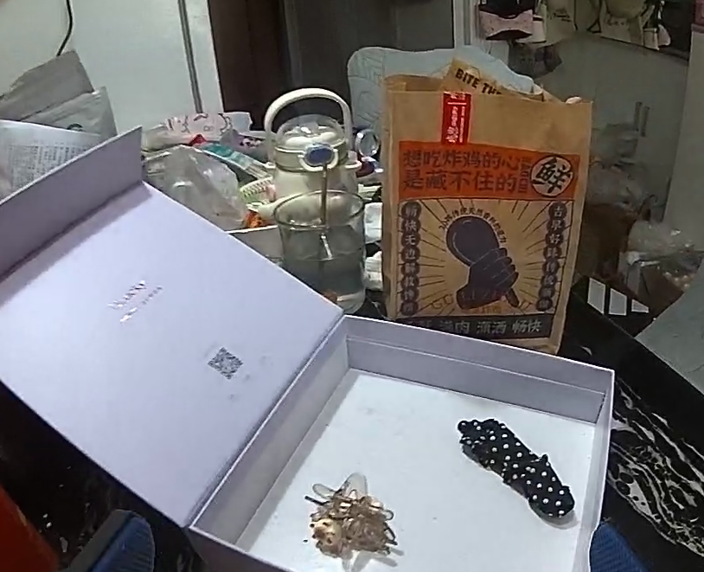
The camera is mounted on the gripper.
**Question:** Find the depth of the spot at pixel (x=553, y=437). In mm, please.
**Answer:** Approximately 361 millimeters.

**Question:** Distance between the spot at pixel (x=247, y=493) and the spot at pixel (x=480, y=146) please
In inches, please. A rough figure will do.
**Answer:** The distance is about 11 inches.

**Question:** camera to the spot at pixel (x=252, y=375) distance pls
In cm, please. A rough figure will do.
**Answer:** The spot at pixel (x=252, y=375) sits about 34 centimeters away.

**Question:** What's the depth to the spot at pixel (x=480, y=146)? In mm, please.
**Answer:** Approximately 350 millimeters.

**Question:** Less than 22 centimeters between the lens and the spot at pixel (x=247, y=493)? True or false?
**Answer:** false

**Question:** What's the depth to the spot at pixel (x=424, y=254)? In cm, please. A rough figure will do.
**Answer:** It's about 39 centimeters away.

